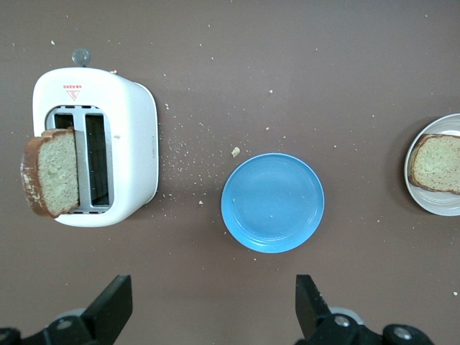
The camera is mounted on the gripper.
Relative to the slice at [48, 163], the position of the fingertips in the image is lower.
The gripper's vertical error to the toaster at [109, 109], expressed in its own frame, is 13.1 centimeters up.
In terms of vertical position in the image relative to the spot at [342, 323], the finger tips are further up.
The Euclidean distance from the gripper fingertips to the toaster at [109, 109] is 29.5 centimeters.
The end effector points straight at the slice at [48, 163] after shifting 20.6 centimeters left and 6.2 centimeters up.
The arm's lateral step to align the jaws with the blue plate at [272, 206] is 8.8 centimeters right.
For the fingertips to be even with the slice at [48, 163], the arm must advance 16.6 centimeters.
